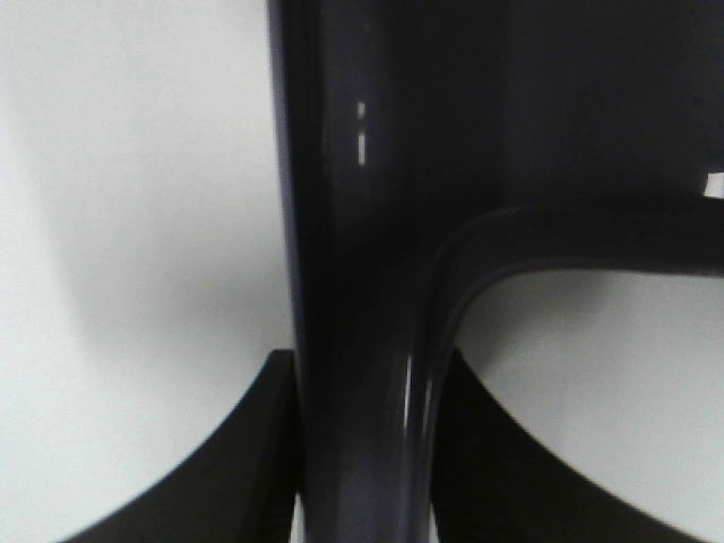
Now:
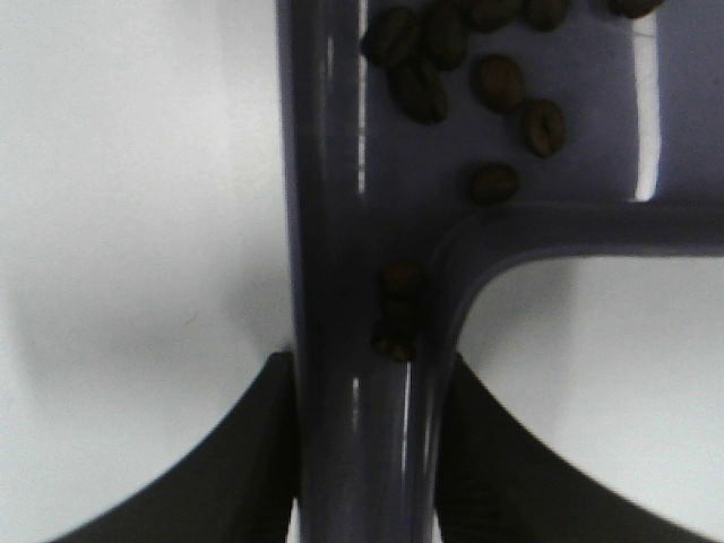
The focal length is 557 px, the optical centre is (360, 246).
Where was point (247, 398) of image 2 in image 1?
on the gripper
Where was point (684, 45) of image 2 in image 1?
out of view
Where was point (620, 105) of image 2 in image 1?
out of view
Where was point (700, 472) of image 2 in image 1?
out of view
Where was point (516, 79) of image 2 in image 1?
out of view
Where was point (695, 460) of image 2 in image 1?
out of view
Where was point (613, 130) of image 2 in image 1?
out of view
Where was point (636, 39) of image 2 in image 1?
out of view
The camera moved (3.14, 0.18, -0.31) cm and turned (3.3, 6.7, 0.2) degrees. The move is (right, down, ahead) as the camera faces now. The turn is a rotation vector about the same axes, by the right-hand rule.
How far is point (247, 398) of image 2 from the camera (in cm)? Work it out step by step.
Same point in image 1: it moves with the camera, so can't triangulate
Depth ≈ 9.6 cm
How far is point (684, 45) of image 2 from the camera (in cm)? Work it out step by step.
Same point in image 1: out of view, so can't triangulate
Depth ≈ 10.3 cm
